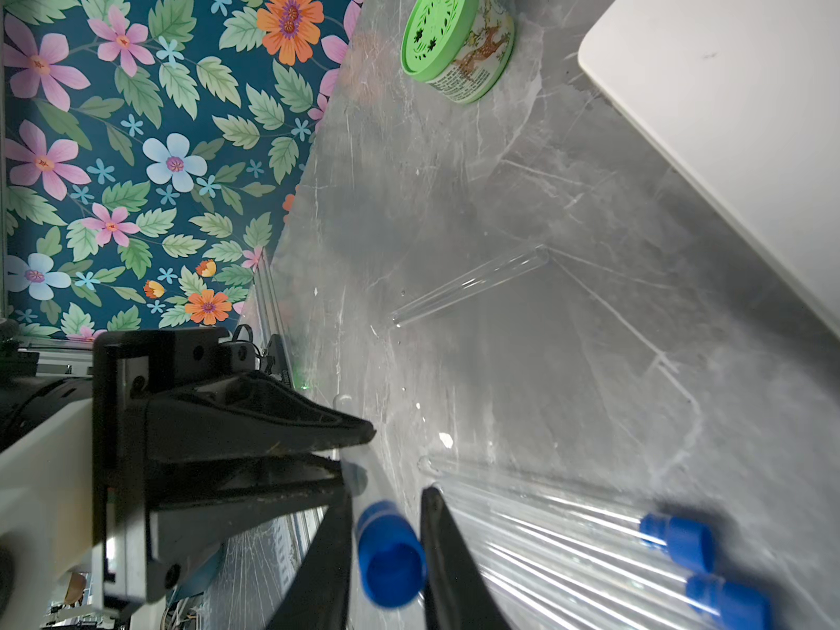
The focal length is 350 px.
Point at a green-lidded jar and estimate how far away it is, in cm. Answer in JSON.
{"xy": [459, 33], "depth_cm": 22.2}
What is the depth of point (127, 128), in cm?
53.3
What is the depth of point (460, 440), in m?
0.233
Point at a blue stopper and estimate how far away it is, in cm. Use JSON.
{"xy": [686, 536], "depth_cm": 12.9}
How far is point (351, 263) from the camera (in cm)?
39.2
